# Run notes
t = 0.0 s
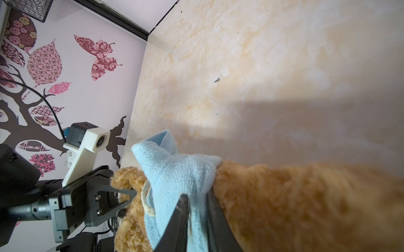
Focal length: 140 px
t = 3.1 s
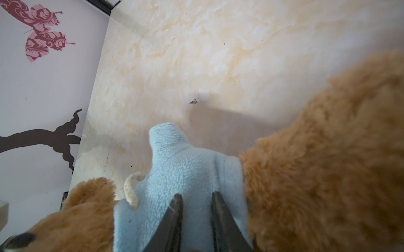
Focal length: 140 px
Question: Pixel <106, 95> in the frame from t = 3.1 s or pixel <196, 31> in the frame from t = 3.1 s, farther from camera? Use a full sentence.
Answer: Of pixel <106, 95> in the frame from t = 3.1 s and pixel <196, 31> in the frame from t = 3.1 s, the more distant from the viewpoint is pixel <106, 95> in the frame from t = 3.1 s.

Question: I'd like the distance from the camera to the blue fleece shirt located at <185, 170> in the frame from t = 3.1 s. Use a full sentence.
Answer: The z-distance from the camera to the blue fleece shirt located at <185, 170> in the frame from t = 3.1 s is 9.6cm.

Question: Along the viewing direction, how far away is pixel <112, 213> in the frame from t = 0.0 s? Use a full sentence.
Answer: The picture puts pixel <112, 213> in the frame from t = 0.0 s at a depth of 21.6cm.

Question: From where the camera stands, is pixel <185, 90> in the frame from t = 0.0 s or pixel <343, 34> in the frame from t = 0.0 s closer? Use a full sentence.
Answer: Between pixel <185, 90> in the frame from t = 0.0 s and pixel <343, 34> in the frame from t = 0.0 s, the one that comes first in depth is pixel <343, 34> in the frame from t = 0.0 s.

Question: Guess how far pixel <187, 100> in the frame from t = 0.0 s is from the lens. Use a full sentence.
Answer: The depth of pixel <187, 100> in the frame from t = 0.0 s is 31.4cm.

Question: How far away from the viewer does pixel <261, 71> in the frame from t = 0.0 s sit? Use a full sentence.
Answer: Looking through the camera, pixel <261, 71> in the frame from t = 0.0 s is about 18.7cm away.

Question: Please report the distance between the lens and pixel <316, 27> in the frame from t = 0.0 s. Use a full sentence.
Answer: The distance from the camera to pixel <316, 27> in the frame from t = 0.0 s comes out to 14.8cm.

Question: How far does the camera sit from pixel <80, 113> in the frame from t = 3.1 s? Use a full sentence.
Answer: The z-distance from the camera to pixel <80, 113> in the frame from t = 3.1 s is 58.0cm.

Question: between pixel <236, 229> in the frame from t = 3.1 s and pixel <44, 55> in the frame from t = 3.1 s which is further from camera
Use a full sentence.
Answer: Out of pixel <236, 229> in the frame from t = 3.1 s and pixel <44, 55> in the frame from t = 3.1 s, the one further from the camera is pixel <44, 55> in the frame from t = 3.1 s.

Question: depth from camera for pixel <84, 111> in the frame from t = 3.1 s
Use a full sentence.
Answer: The z-distance from the camera to pixel <84, 111> in the frame from t = 3.1 s is 58.9cm.

